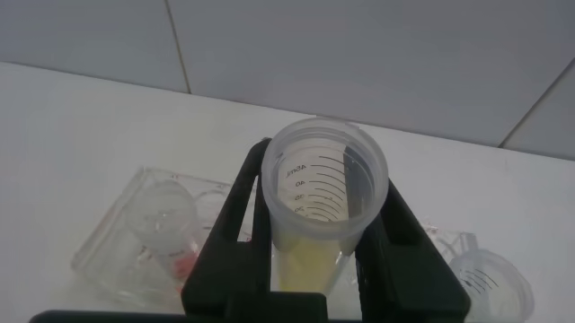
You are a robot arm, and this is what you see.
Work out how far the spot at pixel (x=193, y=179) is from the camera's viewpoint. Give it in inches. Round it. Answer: 12in
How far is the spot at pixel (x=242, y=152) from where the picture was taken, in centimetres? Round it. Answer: 34cm
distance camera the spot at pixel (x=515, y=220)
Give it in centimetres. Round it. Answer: 28cm
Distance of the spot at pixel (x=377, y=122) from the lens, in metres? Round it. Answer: 0.36m
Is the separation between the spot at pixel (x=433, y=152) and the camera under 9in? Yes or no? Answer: no
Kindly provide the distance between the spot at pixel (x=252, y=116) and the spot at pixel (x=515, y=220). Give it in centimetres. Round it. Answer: 30cm
